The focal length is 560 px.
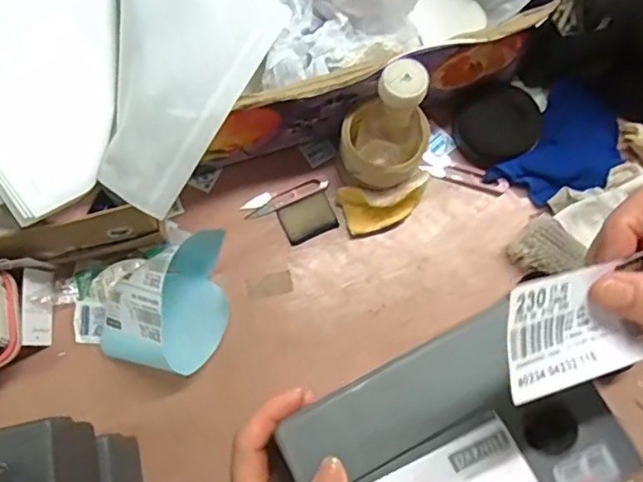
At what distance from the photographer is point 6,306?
542mm

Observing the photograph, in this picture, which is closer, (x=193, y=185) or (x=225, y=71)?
(x=225, y=71)

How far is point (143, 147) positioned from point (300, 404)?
0.305 m

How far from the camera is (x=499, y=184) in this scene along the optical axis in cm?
64.1

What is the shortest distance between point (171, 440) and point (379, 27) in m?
0.480

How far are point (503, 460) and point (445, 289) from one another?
34.0 cm

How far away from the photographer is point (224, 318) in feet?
1.912

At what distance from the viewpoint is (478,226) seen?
2.076 feet

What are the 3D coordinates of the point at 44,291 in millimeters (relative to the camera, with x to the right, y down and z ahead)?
(-297, 55, 585)

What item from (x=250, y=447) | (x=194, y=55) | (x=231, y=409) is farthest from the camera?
(x=231, y=409)

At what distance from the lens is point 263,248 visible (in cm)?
61.6

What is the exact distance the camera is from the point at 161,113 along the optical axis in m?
0.502

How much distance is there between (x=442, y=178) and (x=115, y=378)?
41.8 centimetres

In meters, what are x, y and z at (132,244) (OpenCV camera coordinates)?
(-0.206, 0.004, 0.599)

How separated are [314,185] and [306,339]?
175 millimetres

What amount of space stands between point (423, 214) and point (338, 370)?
197 millimetres

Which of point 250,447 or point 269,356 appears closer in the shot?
point 250,447

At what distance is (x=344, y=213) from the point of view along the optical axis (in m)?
0.634

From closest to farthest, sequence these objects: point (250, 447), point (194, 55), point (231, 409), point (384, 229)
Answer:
point (250, 447)
point (194, 55)
point (231, 409)
point (384, 229)

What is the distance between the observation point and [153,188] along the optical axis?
51.3cm

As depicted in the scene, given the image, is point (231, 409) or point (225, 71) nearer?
point (225, 71)

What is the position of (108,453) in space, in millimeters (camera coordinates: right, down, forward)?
(-185, 185, 479)

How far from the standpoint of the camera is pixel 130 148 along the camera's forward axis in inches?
20.01
